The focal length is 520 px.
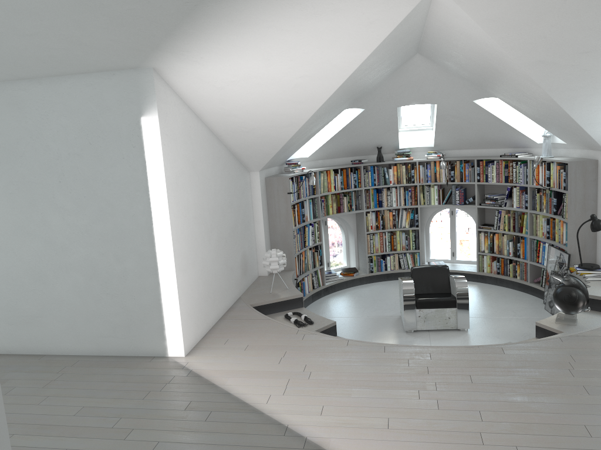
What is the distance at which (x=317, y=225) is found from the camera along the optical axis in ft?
26.9

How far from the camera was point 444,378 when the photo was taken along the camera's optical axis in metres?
4.07

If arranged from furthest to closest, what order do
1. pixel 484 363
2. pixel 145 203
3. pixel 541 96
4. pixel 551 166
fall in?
pixel 551 166
pixel 541 96
pixel 145 203
pixel 484 363

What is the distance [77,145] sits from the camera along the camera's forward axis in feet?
15.3

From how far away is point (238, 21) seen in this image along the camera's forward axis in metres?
3.78

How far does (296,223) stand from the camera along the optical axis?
25.3 ft

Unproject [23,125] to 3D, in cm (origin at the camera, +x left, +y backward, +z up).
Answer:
(252, -473, 77)

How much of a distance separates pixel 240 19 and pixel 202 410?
2880 millimetres

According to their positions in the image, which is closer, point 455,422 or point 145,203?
point 455,422

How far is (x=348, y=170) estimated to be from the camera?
28.1ft

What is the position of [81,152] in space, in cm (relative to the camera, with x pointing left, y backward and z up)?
(196, -467, 51)

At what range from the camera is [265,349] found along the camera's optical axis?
4847 millimetres

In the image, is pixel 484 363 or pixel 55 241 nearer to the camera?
pixel 484 363

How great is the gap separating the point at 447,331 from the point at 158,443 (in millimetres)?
4273

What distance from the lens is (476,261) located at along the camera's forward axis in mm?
9011

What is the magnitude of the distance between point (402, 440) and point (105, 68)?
3.72 metres

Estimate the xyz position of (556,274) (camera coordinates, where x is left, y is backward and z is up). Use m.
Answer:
(-3.43, -6.98, -0.87)

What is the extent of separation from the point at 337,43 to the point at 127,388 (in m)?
3.26

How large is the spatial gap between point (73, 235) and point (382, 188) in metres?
5.36

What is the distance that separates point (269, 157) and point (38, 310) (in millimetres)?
3094

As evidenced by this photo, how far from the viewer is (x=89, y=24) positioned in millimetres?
3822

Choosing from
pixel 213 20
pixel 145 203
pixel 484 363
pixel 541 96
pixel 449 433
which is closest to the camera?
pixel 449 433

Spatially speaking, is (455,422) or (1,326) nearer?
(455,422)
